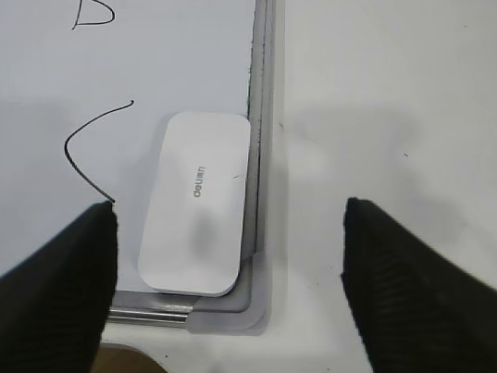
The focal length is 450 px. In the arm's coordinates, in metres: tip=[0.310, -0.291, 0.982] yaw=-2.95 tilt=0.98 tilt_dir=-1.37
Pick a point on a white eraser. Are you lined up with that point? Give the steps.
White eraser: pixel (196, 202)
Spot straight below the gripper: (228, 331)
Offset right in the image ≈ -0.017 m
Offset up in the image ≈ 0.073 m
Image right, in the arm's axes = (cos(yaw), sin(yaw)) = (cos(-2.95), sin(-2.95)) = (-0.982, -0.190)
Image up, in the arm's axes = (-sin(yaw), cos(yaw)) = (0.190, -0.982)
Move = offset right × image right + offset up × image up = -0.017 × (-0.982, -0.190) + 0.073 × (0.190, -0.982) = (0.031, -0.068) m
Target = tip + move = (0.310, -0.291) + (0.031, -0.068) = (0.341, -0.359) m
Distance to move = √(0.031² + (-0.068)²) = 0.075 m
Lined up (within 0.02 m)? 0.075 ≥ 0.02, so no
